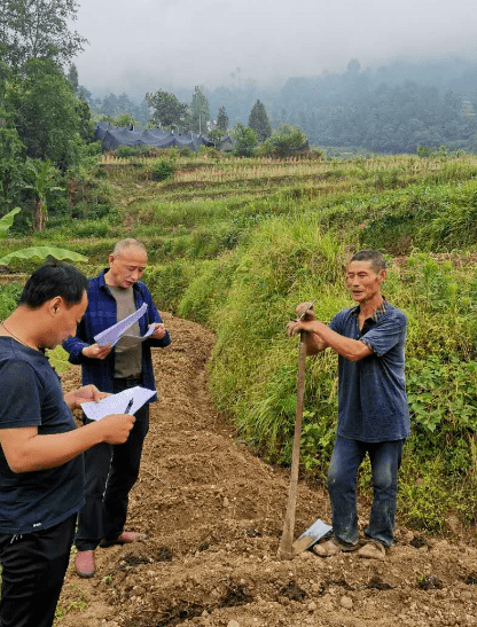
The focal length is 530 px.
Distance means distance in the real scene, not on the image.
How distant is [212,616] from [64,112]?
2738 centimetres

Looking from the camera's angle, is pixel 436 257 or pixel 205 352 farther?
pixel 205 352

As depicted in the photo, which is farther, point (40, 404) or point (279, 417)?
point (279, 417)

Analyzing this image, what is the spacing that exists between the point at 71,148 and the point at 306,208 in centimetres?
1714

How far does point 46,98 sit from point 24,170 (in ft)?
12.7

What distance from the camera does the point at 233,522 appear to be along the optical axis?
3708 millimetres

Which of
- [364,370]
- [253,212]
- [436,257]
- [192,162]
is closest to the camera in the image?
[364,370]

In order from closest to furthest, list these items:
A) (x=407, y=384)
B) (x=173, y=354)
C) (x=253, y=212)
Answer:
(x=407, y=384)
(x=173, y=354)
(x=253, y=212)

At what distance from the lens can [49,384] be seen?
1.79 metres

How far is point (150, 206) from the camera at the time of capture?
1015 inches

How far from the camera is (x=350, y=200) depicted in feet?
46.3

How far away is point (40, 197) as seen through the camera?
24.7m

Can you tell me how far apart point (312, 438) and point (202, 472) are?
1.00 meters

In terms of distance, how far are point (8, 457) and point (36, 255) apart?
5.01 m

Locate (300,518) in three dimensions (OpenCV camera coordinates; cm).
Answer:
(46, 151, 382)

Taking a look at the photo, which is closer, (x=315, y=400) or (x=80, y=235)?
(x=315, y=400)

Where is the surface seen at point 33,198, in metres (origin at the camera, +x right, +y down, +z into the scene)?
(-9.63, -5.37, 24.72)

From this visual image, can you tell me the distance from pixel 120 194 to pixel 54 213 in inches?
185

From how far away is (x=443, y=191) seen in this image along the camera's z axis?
10.1 m

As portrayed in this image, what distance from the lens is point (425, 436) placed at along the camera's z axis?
4184mm

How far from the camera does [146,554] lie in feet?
11.0

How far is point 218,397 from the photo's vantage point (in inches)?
250

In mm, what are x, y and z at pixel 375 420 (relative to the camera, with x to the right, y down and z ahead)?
(792, 620, 3056)
